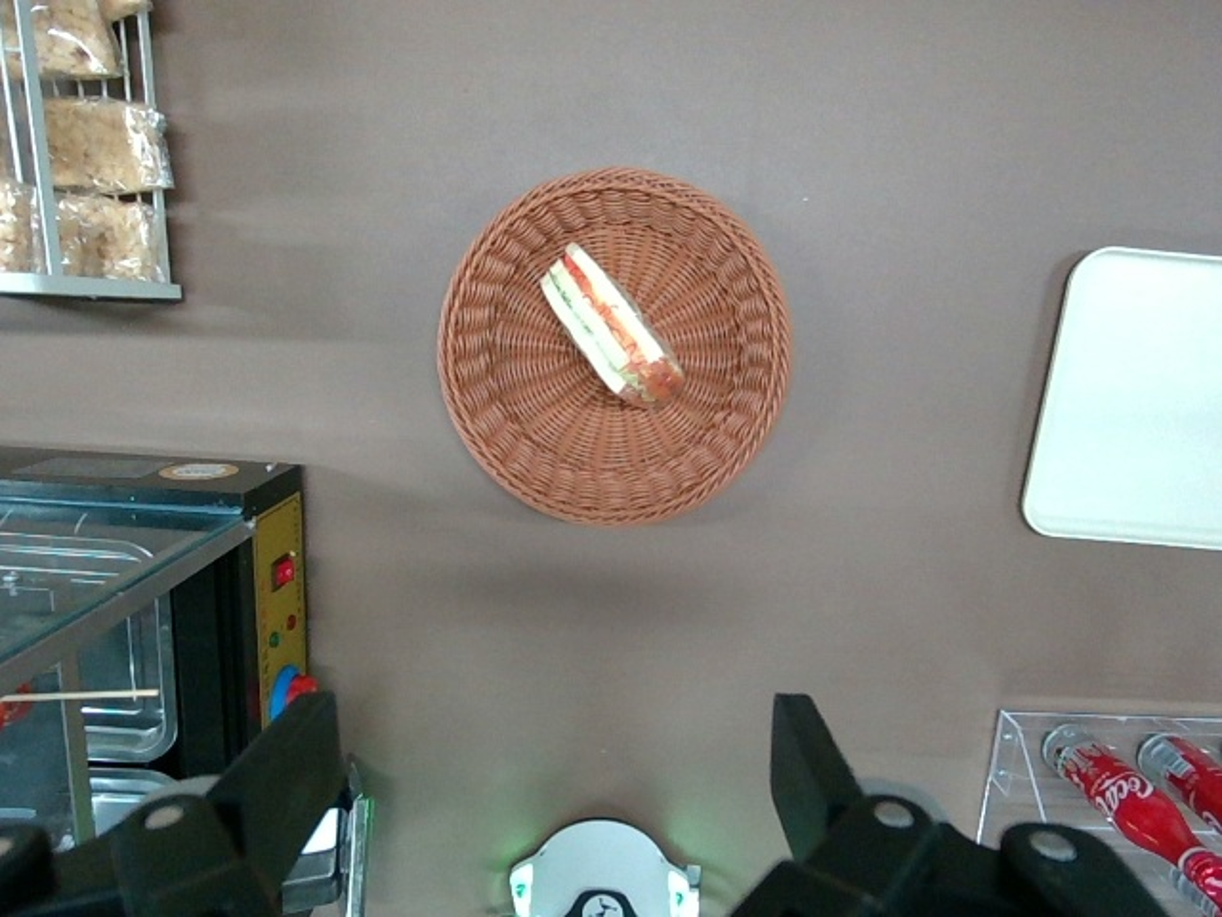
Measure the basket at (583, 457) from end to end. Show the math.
True size ≈ 29.1 cm
Opposite edges: (613, 169), (613, 524)
Size in the image = 524 − 169 = 355 px
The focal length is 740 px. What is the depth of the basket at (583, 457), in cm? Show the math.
Depth = focal length × true size ÷ size in the image = 740 × 29.1 ÷ 355 = 60.7 cm
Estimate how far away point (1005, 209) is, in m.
0.643
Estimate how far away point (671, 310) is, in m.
0.646
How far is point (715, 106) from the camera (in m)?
0.624
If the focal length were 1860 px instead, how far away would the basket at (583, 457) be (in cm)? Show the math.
Depth = focal length × true size ÷ size in the image = 1860 × 29.1 ÷ 355 = 152.5 cm
